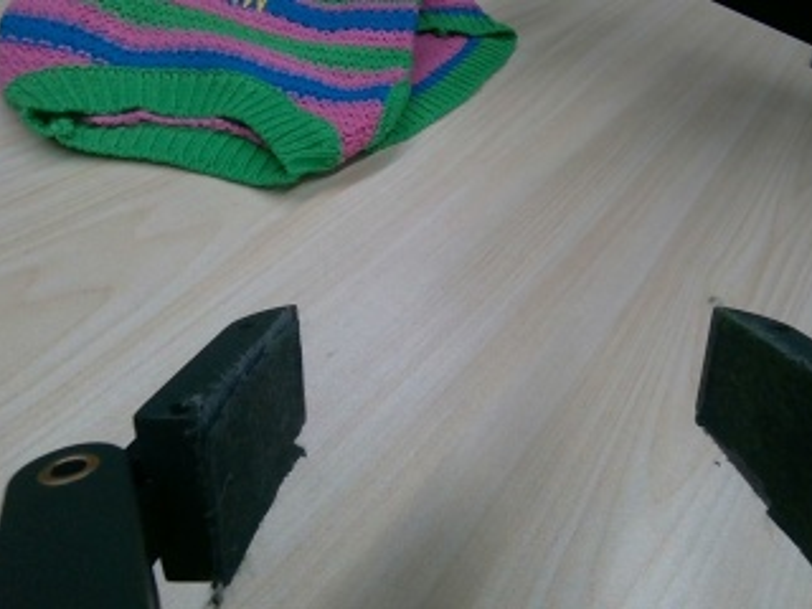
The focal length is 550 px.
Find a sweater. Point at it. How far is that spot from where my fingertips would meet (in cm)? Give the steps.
Where the fingertips would meet: at (501, 341), depth ≈ 11.4 cm
Sweater: at (247, 77), depth ≈ 22.1 cm
Forward = object depth - fingertip depth = 22.1 - 11.4 = 10.7 cm
Right of the fingertips ≈ -9.3 cm
Down from the fingertips ≈ -9.9 cm
Total distance = √(forward² + right² + down²) = √(10.7² + (-9.3)² + (-9.9)²) = 17.3 cm
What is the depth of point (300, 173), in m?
0.207
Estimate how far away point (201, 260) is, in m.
0.184
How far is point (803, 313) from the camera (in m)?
0.221
